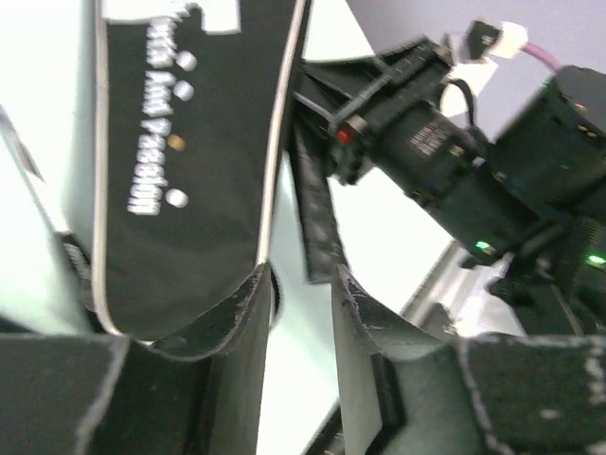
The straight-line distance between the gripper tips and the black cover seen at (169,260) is 12.6 cm.
